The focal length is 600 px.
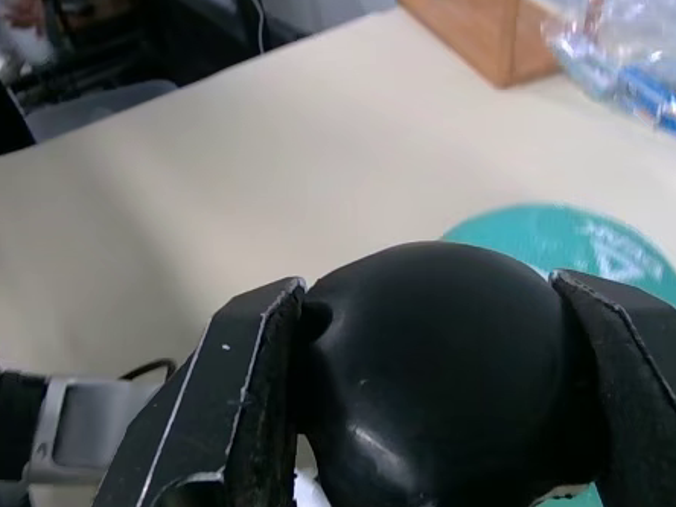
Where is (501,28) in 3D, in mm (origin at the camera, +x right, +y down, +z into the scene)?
(190, -262, 684)

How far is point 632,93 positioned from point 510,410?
66.6 cm

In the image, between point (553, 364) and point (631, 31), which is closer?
point (553, 364)

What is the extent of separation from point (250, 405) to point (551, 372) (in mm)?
40

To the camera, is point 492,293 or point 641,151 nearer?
point 492,293

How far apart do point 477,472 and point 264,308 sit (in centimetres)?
3.4

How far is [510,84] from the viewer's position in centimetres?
71.2

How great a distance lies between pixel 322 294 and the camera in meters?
0.095

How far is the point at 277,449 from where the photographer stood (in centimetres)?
7.6

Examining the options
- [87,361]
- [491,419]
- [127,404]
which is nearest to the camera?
[491,419]

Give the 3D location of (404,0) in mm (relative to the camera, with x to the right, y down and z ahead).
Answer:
(101, -386, 908)

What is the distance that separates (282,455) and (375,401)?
1.4 cm

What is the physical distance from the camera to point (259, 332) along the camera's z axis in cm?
7.5

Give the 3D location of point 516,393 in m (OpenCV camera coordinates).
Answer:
(0.023, 0.018, 0.075)

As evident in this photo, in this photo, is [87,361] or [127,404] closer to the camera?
[127,404]

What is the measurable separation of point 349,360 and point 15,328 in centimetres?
54.1

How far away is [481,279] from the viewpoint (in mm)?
88

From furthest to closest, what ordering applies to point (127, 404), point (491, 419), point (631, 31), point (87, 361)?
point (631, 31), point (87, 361), point (127, 404), point (491, 419)

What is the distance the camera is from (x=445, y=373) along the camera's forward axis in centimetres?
7.6

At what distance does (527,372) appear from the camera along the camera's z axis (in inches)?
3.02

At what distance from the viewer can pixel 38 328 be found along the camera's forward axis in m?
0.533

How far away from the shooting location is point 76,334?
52.0 centimetres

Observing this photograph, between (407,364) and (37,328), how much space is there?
53.3 centimetres
